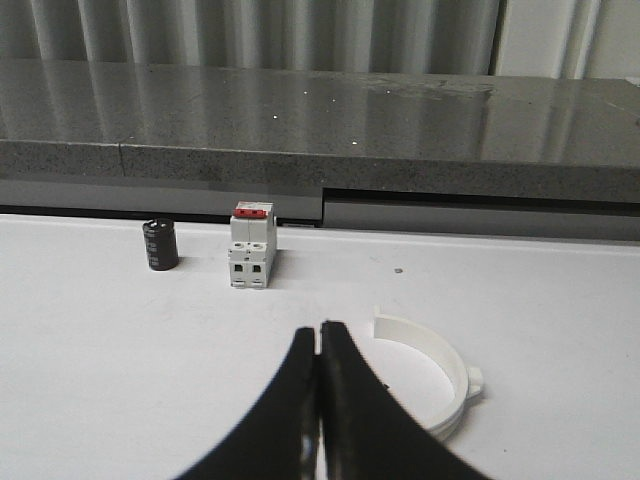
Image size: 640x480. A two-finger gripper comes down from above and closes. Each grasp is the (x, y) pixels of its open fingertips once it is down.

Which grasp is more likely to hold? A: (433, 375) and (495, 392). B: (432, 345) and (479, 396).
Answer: A

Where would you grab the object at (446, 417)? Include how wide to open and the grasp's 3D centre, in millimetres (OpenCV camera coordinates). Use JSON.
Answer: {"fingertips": [[418, 372], [490, 366]], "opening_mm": 58, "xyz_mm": [105, 108, 378]}

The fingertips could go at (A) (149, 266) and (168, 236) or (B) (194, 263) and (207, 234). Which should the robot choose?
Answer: A

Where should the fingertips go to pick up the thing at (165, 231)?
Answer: [[145, 265], [177, 236]]

